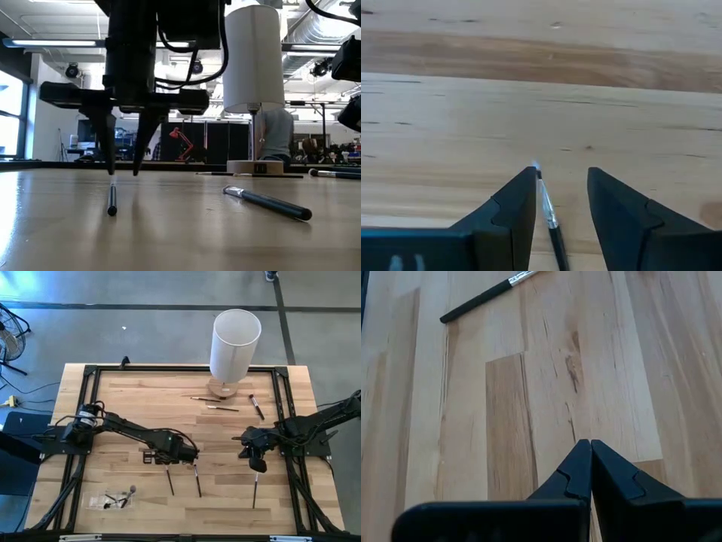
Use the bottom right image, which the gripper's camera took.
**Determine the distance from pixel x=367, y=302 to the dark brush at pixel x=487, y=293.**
about 193 mm

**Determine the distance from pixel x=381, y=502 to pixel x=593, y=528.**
about 199 mm

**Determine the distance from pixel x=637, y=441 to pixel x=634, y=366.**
about 54 mm

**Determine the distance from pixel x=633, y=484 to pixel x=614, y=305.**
about 160 mm

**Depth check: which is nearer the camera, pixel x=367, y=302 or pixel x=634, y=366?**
pixel x=634, y=366

